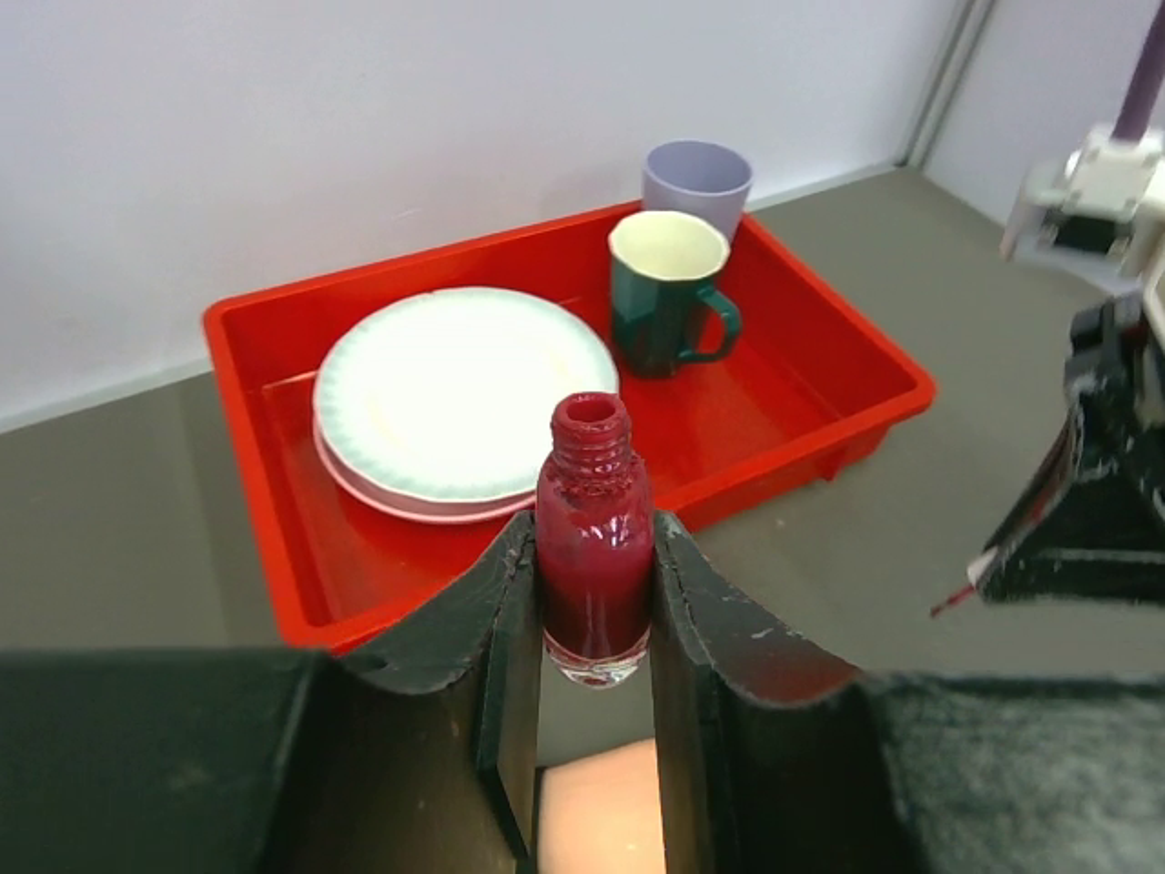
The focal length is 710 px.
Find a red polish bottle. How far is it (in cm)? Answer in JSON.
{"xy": [592, 510], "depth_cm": 11.1}
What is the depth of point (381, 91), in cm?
52.4
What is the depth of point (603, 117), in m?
0.637
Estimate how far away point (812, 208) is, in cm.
77.7
